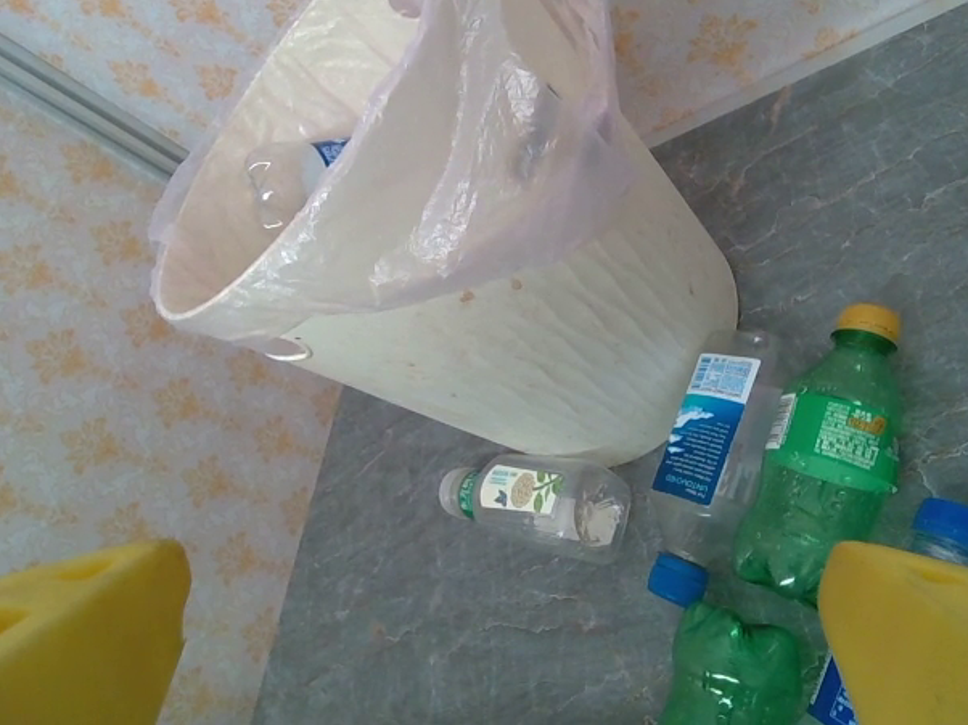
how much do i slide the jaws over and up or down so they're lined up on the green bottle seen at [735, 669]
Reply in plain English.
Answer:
Translate 10.9 cm to the right and 19.8 cm down.
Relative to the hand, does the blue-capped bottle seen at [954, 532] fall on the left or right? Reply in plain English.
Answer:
Right, as far as I can tell.
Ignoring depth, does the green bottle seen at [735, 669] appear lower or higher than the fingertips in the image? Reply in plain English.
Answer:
In the image, the green bottle seen at [735, 669] appears lower than the fingertips.
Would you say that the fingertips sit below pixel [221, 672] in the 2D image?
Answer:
No.
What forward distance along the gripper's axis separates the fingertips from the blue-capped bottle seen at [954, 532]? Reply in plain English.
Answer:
14.0 cm.
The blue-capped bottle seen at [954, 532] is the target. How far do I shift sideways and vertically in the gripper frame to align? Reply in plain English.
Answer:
Aligning the claw with the blue-capped bottle seen at [954, 532] in the end effector's frame takes 19.7 cm to the right and 12.6 cm down.
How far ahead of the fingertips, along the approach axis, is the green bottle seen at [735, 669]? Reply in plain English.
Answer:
About 12.7 cm along the axis.
